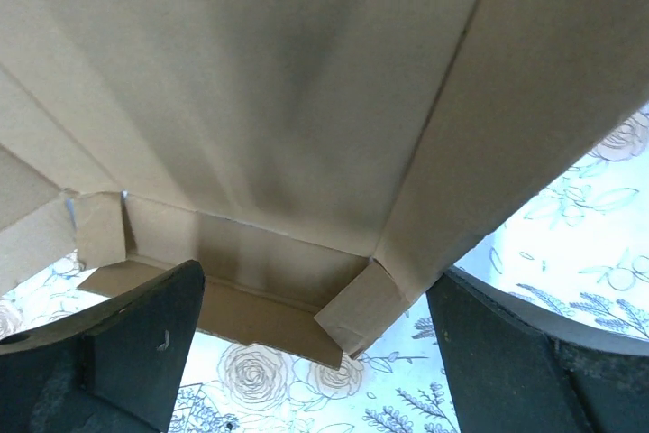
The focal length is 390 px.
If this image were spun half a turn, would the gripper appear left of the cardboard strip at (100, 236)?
Yes
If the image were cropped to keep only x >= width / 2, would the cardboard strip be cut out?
Yes
